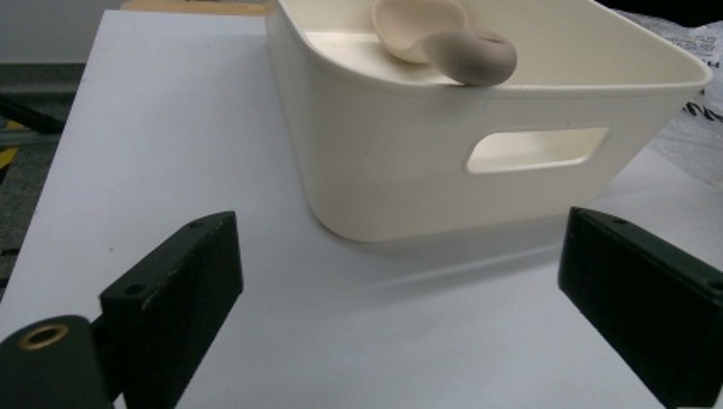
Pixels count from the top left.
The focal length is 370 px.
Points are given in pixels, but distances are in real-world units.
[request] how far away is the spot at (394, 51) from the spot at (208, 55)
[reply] about 15.9 cm
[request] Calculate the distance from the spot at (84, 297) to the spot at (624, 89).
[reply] about 23.6 cm
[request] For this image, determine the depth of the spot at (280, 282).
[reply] about 17.2 cm
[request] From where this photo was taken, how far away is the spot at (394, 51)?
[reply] about 33.0 cm
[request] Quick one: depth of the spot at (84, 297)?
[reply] about 15.3 cm
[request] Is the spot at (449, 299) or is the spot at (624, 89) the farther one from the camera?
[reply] the spot at (449, 299)
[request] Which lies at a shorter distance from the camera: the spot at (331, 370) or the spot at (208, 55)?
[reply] the spot at (331, 370)
